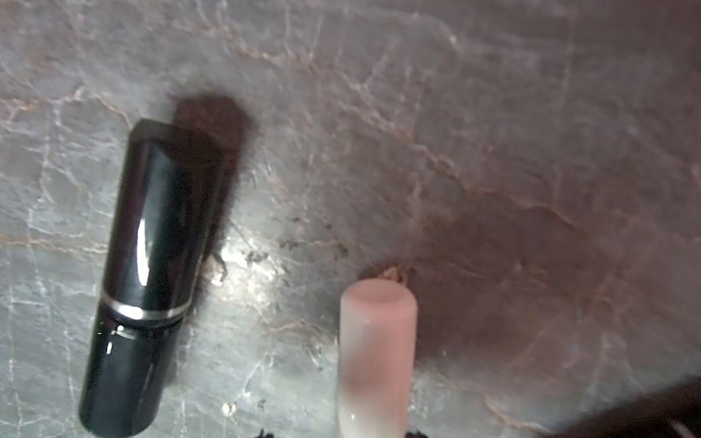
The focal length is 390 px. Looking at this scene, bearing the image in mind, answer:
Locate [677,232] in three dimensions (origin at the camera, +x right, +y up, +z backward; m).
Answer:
(0.079, -0.003, -0.098)

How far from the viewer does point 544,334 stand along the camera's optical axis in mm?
107

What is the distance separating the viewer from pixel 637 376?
0.110 m

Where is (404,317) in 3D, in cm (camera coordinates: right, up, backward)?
(1.3, -2.2, -9.1)

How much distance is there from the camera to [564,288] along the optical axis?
0.103 metres

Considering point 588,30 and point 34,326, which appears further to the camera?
point 34,326

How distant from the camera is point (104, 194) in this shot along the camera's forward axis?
0.098 meters

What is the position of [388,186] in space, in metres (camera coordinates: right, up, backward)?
(0.009, 0.007, -0.096)

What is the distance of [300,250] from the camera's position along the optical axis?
3.98 inches

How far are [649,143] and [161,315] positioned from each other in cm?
11.8

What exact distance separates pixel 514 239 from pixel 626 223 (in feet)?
0.086

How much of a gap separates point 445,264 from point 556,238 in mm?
28

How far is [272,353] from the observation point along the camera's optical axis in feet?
0.360

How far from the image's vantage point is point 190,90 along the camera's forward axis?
9.1 cm

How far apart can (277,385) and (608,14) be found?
11.8 cm

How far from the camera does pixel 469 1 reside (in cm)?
8.5

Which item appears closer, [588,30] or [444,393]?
[588,30]

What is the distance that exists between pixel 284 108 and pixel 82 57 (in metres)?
0.048

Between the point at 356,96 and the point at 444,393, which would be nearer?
the point at 356,96

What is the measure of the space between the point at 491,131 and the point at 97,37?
93 mm

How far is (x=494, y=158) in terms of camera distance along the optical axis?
0.308 feet
